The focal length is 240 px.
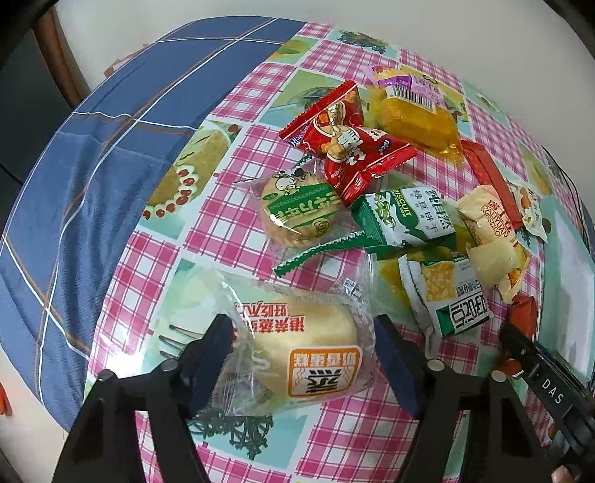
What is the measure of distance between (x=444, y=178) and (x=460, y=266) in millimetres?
104

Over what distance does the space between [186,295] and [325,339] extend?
0.095 meters

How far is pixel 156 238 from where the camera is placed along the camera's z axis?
149mm

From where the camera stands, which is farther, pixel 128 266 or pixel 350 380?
pixel 128 266

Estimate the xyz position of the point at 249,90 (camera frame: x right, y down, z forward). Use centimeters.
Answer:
(-5.1, -16.1, 21.2)

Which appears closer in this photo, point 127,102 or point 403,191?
point 403,191

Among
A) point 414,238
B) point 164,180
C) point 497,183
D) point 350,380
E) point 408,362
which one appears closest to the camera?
point 408,362

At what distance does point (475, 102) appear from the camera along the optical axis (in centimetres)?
26.3

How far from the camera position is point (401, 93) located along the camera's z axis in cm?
17.0

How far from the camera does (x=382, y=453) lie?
105mm

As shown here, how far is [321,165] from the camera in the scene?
6.30 inches

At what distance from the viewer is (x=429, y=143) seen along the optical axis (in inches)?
7.45

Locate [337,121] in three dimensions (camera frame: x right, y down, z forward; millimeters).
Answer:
(26, -80, 142)

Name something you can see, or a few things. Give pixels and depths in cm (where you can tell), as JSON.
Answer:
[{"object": "green-white pack", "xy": [452, 296], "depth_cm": 12.6}, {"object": "green biscuit pack", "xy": [297, 215], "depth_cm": 13.9}, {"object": "pink checked tablecloth", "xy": [193, 238], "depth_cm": 15.2}, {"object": "clear-wrapped round cake", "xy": [301, 354]}, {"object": "yellow cake", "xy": [413, 119], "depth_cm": 17.2}]

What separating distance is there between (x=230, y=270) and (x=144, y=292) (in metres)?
0.065

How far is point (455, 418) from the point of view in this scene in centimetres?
4.1

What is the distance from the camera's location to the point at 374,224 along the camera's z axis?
14.9 centimetres

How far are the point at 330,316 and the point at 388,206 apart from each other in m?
0.082
